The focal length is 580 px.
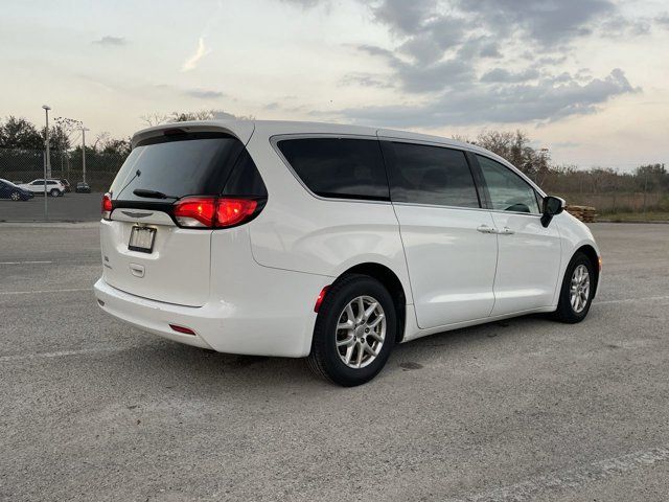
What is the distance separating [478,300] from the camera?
4883 mm

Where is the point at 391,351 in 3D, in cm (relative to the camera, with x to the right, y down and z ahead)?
(45, 80, 466)

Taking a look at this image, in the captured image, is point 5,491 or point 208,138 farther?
point 208,138

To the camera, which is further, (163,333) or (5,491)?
(163,333)

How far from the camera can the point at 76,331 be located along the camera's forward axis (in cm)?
532

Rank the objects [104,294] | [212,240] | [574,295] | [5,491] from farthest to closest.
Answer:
1. [574,295]
2. [104,294]
3. [212,240]
4. [5,491]

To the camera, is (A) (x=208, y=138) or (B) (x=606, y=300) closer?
(A) (x=208, y=138)

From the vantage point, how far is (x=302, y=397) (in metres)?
3.83

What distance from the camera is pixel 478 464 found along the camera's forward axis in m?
2.97

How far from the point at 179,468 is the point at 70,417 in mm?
965

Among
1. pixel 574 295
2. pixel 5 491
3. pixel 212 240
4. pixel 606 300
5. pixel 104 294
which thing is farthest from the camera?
pixel 606 300

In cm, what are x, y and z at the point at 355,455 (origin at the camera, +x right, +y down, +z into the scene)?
(11, 106, 304)

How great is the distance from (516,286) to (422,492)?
118 inches

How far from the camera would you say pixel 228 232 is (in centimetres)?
347

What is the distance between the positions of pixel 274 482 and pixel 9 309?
459 centimetres

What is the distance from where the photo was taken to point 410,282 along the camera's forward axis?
429 cm

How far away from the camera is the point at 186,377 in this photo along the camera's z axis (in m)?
4.18

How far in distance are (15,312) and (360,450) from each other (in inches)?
176

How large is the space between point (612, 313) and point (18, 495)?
614 centimetres

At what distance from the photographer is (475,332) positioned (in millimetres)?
5672

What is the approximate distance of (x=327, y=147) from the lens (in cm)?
401

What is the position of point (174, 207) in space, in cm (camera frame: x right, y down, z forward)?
(-99, -27, 361)

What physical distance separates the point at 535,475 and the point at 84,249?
10.7 m
